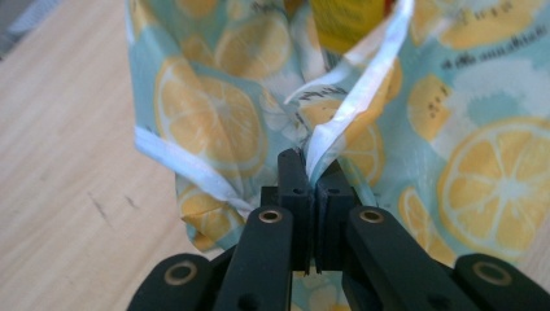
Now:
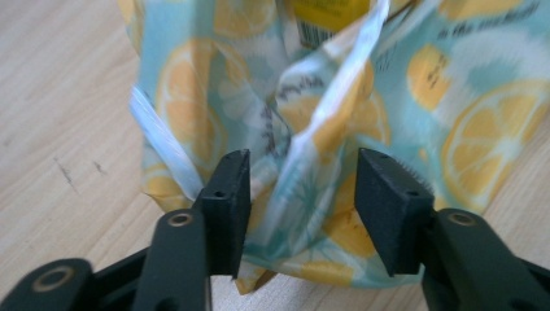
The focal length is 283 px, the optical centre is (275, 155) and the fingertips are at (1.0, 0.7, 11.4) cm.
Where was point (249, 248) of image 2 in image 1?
[298, 295]
